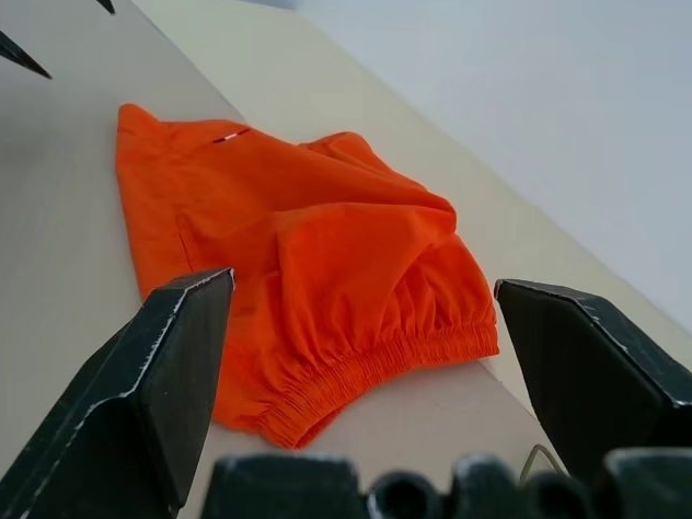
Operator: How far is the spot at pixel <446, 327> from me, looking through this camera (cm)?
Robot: 31.6 cm, roughly.
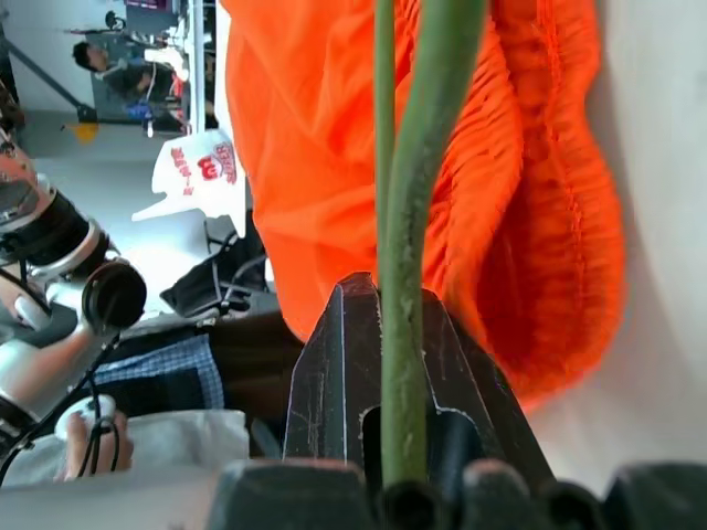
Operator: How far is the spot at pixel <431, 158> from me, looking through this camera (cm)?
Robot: 6.7 cm, roughly.
